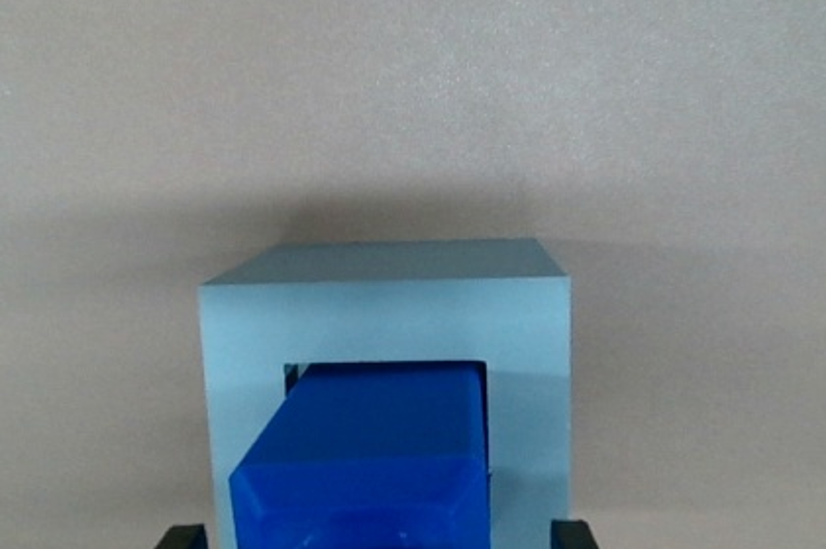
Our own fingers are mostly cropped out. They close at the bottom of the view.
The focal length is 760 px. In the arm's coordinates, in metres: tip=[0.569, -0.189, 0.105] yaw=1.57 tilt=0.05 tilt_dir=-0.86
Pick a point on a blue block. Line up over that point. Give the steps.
Blue block: at (360, 491)
Going straight down, the gripper lands at: (385, 531)
Error right in the picture ≈ -0.001 m
Error up in the picture ≈ 0.019 m
Picture right, in the arm's axes = (cos(yaw), sin(yaw)) = (cos(1.57), sin(1.57)) = (0.001, 1.000)
Picture up, in the arm's axes = (-sin(yaw), cos(yaw)) = (-1.000, 0.001)
Move = error right × picture right + error up × picture up = -0.001 × (0.001, 1.000) + 0.019 × (-1.000, 0.001) = (-0.019, -0.001) m
Goal = tip + move = (0.569, -0.189) + (-0.019, -0.001) = (0.550, -0.190) m
Distance to move = √((-0.019)² + (-0.001)²) = 0.019 m
Lined up already (within 0.02 m)? 0.019 < 0.02, so yes
